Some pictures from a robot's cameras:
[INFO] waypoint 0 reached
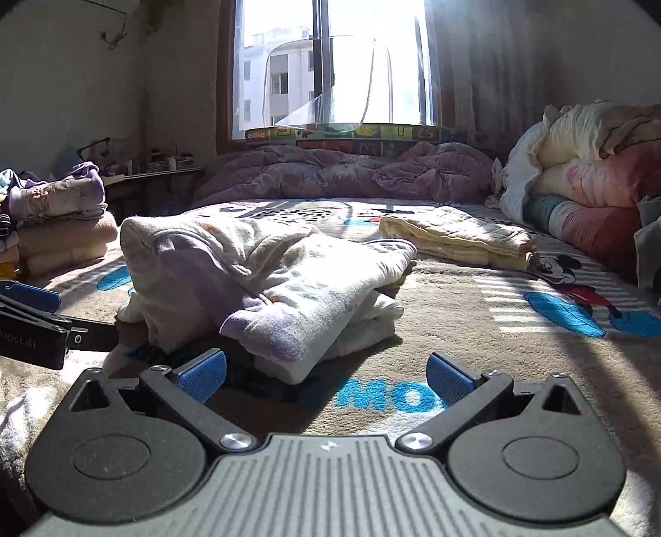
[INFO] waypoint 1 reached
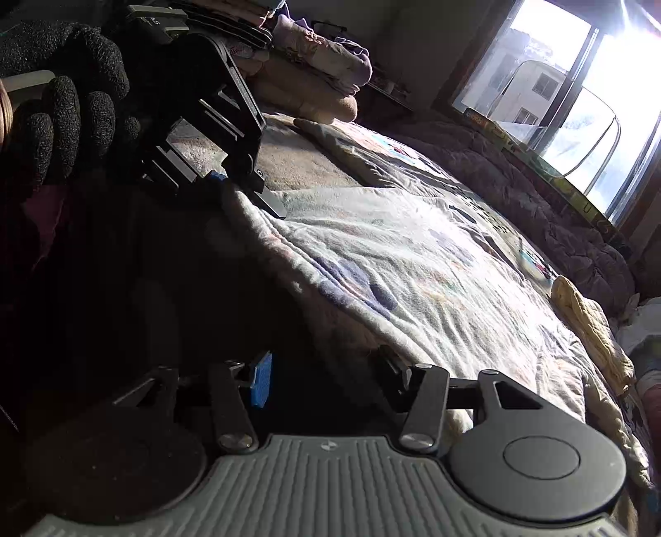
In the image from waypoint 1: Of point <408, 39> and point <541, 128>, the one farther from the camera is point <408, 39>.
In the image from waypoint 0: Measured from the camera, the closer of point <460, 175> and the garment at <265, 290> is the garment at <265, 290>.
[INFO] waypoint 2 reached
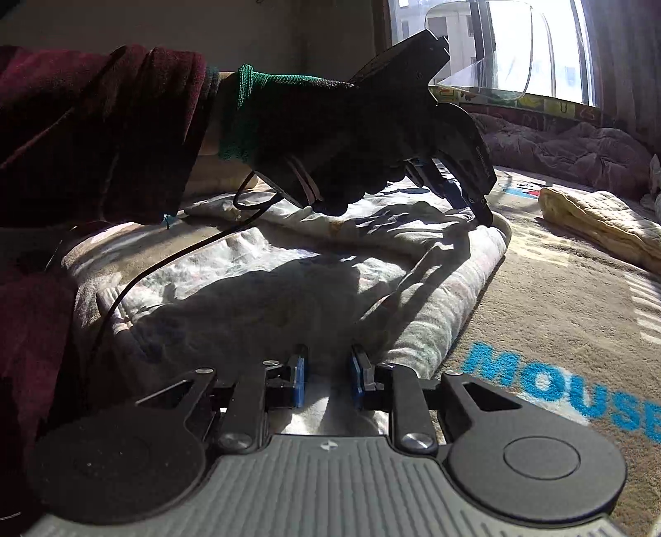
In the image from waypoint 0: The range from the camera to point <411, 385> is 19.2 cm.
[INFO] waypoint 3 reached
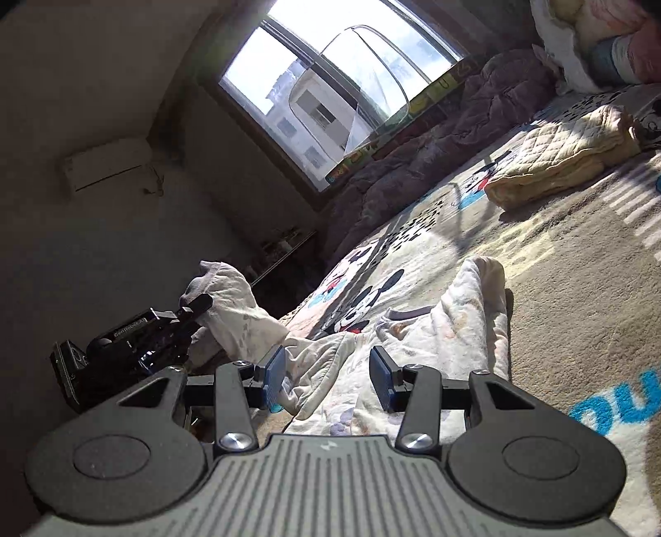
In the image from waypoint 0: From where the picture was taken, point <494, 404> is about 7.0 cm away.
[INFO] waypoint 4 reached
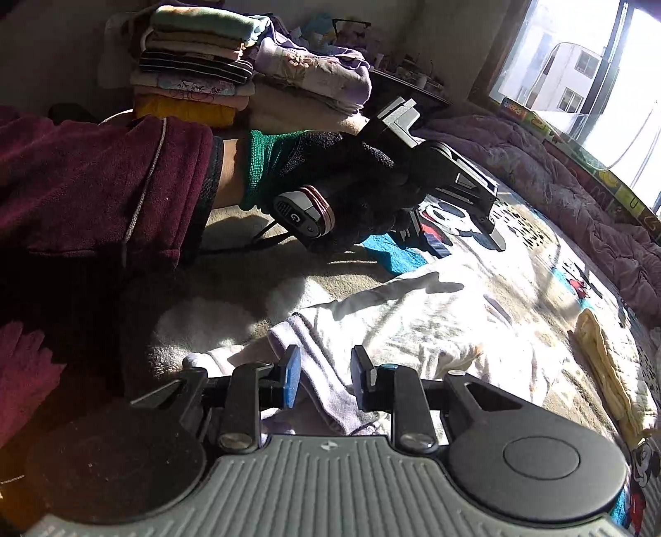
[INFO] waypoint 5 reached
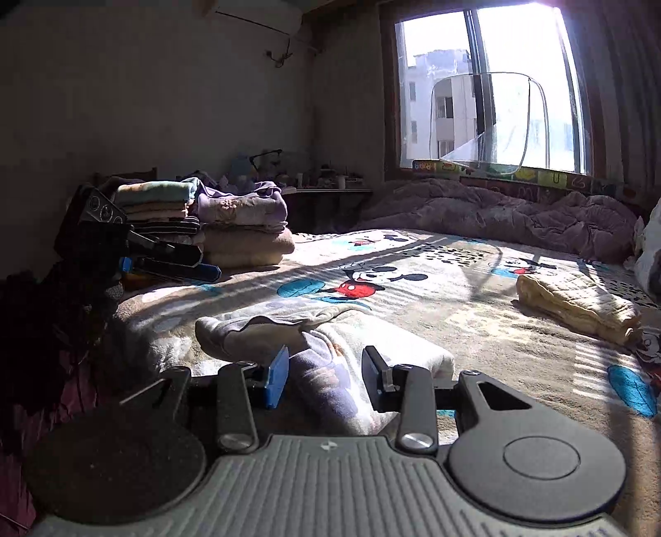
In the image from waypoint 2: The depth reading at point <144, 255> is 32.4 cm.
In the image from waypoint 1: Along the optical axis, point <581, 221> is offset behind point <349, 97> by 70.8 cm.
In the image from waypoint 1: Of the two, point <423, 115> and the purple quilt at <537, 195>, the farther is point <423, 115>.
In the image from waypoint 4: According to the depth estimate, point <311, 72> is 45.4 cm from the camera.
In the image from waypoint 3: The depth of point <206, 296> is 29.4 cm.
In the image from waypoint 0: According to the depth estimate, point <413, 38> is 145.3 cm from the camera.
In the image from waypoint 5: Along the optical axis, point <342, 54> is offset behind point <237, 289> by 149.6 cm.
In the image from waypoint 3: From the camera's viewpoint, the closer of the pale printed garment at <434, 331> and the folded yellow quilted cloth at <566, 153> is the pale printed garment.
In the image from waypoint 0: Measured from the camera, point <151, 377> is 7.8 cm away.
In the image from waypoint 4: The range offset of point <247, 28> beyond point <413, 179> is 10.3 cm.
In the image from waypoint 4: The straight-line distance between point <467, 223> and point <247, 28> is 54.1 cm.
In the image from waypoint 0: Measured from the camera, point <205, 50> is 164.5 cm away.
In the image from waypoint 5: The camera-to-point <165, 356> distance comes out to 35.8 cm.
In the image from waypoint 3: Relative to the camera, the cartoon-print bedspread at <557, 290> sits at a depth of 20.3 cm.
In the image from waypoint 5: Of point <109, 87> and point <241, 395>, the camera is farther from point <109, 87>.
